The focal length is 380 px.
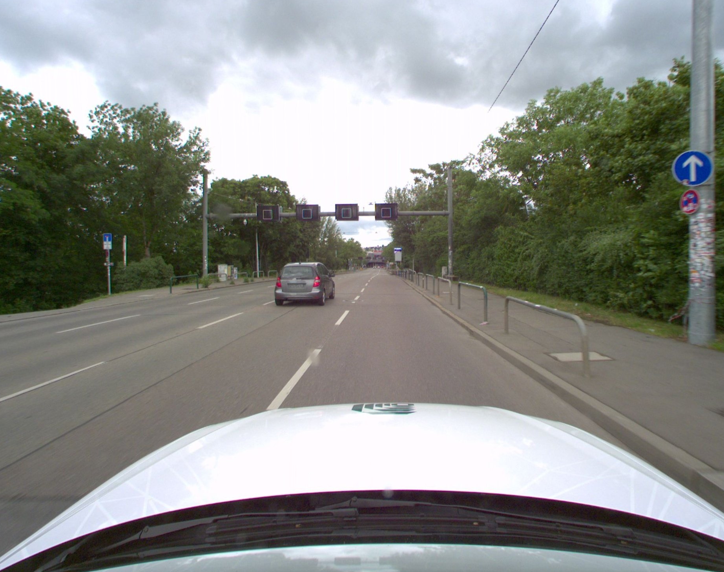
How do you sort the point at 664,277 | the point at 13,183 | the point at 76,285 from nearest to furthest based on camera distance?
the point at 664,277 → the point at 13,183 → the point at 76,285

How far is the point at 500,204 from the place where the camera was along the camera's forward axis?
914 inches

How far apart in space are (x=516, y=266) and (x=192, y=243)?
36.3m

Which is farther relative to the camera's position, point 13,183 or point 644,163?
point 13,183

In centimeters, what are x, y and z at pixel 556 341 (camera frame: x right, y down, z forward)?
(344, 95, 665)

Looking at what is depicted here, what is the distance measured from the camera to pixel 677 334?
6865 millimetres

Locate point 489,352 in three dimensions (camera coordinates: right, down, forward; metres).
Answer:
(2.18, 1.10, 6.47)

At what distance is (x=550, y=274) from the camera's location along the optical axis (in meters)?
14.1

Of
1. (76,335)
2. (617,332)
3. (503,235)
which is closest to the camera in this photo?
(617,332)

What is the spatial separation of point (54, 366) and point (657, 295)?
1144 cm

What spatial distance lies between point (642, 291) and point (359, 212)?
23.5m

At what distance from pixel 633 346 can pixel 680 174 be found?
9.86 feet

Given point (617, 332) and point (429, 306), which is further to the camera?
point (429, 306)

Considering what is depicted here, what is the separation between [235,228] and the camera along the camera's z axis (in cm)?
4361

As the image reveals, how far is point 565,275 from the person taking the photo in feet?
42.1

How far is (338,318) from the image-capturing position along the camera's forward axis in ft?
35.7

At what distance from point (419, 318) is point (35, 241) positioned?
29911 mm

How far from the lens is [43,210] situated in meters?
27.8

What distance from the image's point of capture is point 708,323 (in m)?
7.25

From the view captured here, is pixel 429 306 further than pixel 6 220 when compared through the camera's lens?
No

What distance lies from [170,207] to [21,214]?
888 centimetres

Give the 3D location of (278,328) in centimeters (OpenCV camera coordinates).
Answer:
(-193, 97, 917)

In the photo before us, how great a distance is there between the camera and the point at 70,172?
86.6ft
